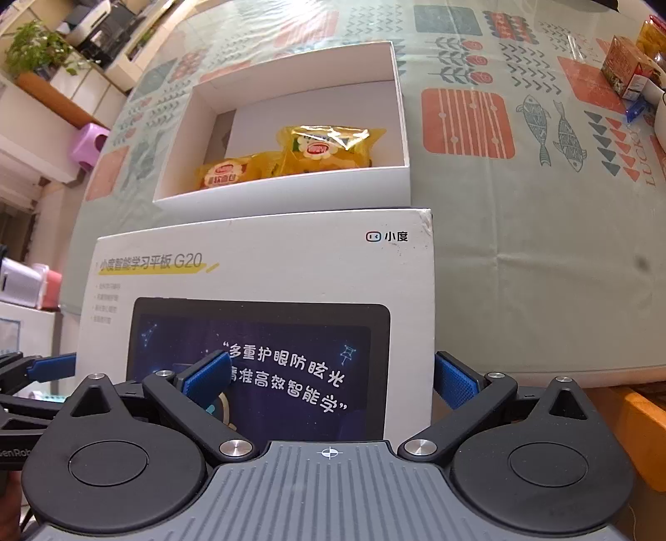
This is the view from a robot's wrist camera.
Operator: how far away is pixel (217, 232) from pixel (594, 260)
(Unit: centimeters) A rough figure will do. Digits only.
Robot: 32
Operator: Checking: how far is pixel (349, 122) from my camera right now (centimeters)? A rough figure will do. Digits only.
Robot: 30
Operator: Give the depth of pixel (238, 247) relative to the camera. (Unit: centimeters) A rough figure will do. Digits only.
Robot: 15
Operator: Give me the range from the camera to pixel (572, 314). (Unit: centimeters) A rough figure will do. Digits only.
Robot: 22
